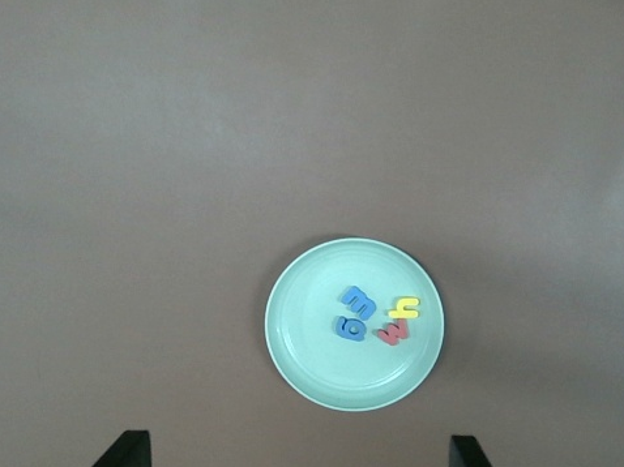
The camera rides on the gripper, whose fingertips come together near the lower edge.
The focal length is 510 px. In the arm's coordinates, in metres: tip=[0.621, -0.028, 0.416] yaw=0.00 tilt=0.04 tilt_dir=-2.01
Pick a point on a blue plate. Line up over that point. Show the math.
Blue plate: pixel (333, 299)
Going straight down, the gripper lands at: (330, 278)
Error right in the image ≈ 0.003 m
Error up in the image ≈ -0.025 m
Image right, in the arm's axes = (cos(yaw), sin(yaw)) = (cos(0.00), sin(0.00)) = (1.000, 0.000)
Image up, in the arm's axes = (-sin(yaw), cos(yaw)) = (0.000, 1.000)
Move = error right · image right + error up · image up = 0.003 · (1.000, 0.000) + (-0.025) · (0.000, 1.000) = (0.003, -0.025) m
Goal = tip + move = (0.621, -0.028) + (0.003, -0.025) = (0.624, -0.053) m
Length of the move = √(0.003² + (-0.025)²) = 0.025 m
Lined up before moving (within 0.02 m)? 0.025 ≥ 0.02, so no
